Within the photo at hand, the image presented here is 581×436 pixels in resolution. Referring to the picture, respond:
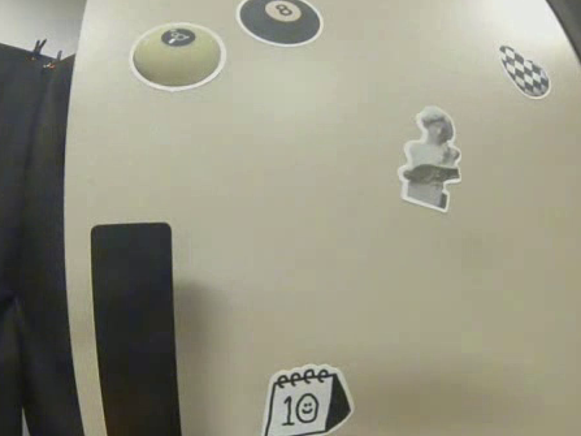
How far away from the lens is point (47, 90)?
1077mm

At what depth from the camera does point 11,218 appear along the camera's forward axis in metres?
0.922

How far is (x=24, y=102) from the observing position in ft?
3.386

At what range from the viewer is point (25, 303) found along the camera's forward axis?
0.869 metres

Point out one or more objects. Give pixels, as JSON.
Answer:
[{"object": "closed shoe cabinet door", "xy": [389, 288]}]

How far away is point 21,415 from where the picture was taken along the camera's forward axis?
2.493 feet

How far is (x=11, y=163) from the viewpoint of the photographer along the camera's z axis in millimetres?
958
